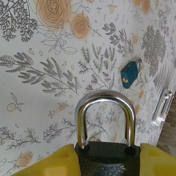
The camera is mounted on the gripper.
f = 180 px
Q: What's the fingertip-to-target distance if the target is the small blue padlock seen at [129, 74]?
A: I'd put it at 23.7 centimetres.
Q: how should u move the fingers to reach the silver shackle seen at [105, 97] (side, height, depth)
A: It needs 0.3 centimetres to the left, 3.7 centimetres up and 0.5 centimetres back.
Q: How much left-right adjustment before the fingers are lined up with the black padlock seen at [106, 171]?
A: Roughly 0.2 centimetres to the left for the black padlock seen at [106, 171].
